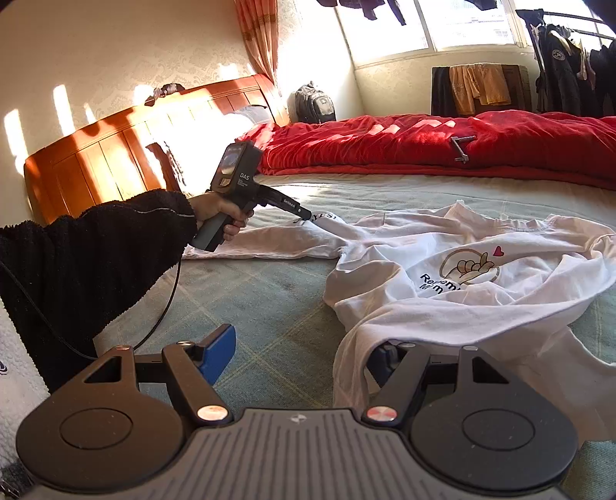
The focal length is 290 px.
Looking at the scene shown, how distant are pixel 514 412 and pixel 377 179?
798 millimetres

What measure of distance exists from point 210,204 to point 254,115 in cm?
121.2

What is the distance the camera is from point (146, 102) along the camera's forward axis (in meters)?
1.097

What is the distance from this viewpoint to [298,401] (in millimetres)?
240

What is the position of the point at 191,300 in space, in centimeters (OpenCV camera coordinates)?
(-17.4, 5.9, 44.2)

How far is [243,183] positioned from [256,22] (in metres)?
1.646

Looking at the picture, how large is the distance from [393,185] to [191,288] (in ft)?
1.770

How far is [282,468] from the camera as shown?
0.136ft

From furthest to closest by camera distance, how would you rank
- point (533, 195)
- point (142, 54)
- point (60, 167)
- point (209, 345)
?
point (142, 54) > point (60, 167) > point (533, 195) > point (209, 345)

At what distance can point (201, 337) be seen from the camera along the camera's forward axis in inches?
14.05

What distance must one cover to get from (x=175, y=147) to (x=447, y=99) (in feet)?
5.145

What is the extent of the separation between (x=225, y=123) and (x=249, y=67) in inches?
22.03

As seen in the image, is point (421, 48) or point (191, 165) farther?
point (421, 48)

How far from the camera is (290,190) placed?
872 millimetres

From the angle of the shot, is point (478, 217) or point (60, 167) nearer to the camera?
point (478, 217)

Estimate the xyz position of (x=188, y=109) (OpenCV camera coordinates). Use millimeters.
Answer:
(-565, -802, 1245)

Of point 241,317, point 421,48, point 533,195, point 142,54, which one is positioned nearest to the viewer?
point 241,317

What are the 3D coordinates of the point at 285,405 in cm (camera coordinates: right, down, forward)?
(-1.2, 12.8, 23.8)

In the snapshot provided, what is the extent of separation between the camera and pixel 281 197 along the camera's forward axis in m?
0.444

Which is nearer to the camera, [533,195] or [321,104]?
[533,195]

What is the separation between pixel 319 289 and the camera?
0.378 meters

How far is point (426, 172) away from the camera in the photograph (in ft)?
2.273

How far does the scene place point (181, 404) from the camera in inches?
2.48
